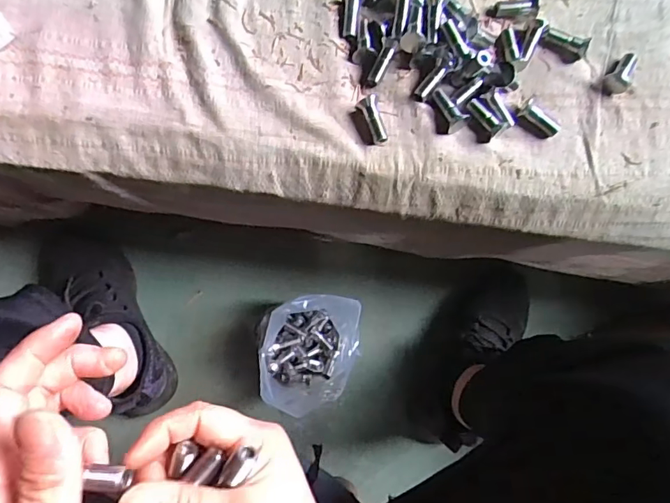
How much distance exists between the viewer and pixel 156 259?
65.1 cm

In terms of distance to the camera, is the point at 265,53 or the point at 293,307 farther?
the point at 293,307

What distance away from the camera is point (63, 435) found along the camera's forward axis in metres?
0.179

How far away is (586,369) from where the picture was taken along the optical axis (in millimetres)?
310

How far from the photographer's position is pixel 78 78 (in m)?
0.372

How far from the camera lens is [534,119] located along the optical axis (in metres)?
0.400

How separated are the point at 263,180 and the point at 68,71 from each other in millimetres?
166

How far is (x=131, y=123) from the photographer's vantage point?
0.367m

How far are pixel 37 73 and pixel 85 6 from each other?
0.066 m

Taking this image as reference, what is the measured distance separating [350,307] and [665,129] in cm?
31.5

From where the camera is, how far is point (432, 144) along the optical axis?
39.3 centimetres

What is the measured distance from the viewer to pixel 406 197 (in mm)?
401

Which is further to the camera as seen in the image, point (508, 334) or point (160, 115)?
point (508, 334)

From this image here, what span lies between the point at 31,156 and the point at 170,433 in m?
0.251

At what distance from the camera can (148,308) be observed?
0.635 meters

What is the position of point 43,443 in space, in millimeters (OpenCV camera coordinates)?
(-102, 68, 173)

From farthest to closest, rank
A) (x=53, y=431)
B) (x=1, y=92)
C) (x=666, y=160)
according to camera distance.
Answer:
(x=666, y=160) > (x=1, y=92) > (x=53, y=431)

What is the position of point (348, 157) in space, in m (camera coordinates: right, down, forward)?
(0.011, -0.072, 0.380)

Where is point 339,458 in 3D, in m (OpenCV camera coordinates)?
(0.006, 0.263, 0.627)

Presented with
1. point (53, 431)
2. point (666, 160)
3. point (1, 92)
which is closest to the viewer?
point (53, 431)

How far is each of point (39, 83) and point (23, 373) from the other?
25.8cm

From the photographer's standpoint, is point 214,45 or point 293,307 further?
point 293,307

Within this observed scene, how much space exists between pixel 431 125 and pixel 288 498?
0.943ft
